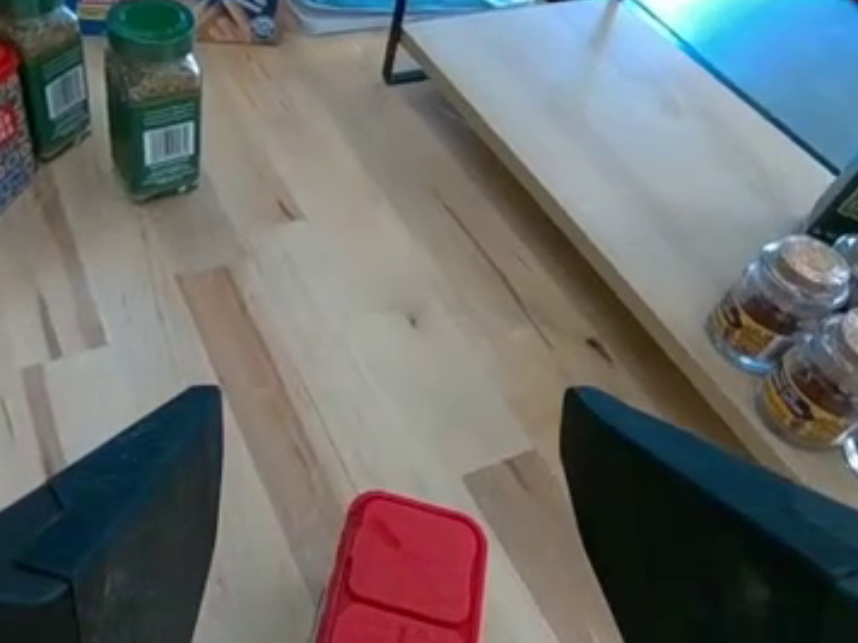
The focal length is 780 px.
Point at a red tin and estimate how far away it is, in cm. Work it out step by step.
Location: (403, 596)
Endpoints: (322, 599), (483, 612)
Size in the image = √((483 − 322)² + (612 − 599)²) = 162 px
Real size ≈ 5.1 cm
Distance = focal length × real size ÷ size in the image = 780 × 5.1 ÷ 162 = 24.6 cm
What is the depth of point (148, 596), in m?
0.07
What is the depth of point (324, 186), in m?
0.49
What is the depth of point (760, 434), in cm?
34.9
